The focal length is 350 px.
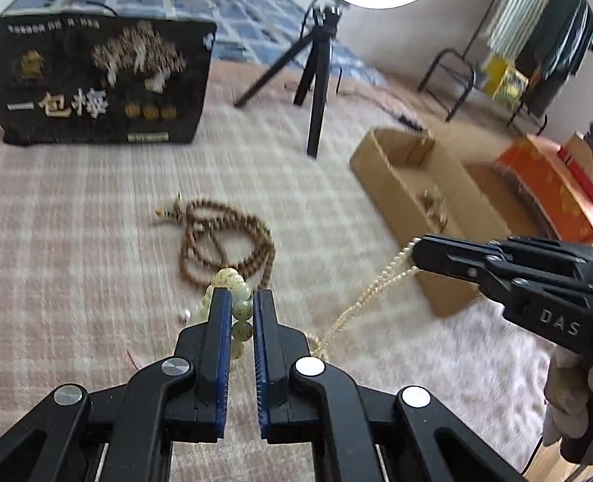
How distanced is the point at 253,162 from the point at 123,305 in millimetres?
234

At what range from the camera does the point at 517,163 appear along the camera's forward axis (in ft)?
5.09

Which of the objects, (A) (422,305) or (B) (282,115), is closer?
(A) (422,305)

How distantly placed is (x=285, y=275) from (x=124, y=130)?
229mm

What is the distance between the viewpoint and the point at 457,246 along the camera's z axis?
17.9 centimetres

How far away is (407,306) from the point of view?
36.1 centimetres

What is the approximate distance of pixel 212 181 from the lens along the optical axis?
0.36 m

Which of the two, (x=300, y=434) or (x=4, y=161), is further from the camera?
(x=4, y=161)

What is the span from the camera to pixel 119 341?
0.22m

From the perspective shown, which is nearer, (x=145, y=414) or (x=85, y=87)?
(x=145, y=414)

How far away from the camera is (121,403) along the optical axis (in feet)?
0.22

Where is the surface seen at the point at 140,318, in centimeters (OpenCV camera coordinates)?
(-11.7, 6.2, 24.2)

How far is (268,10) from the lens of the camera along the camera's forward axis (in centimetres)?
96.7

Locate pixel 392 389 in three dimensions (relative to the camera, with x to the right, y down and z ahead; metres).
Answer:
(0.092, 0.137, 0.293)

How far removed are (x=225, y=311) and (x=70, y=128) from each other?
0.32 metres

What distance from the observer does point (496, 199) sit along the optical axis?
148.0cm

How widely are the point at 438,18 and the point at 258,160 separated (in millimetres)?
2169
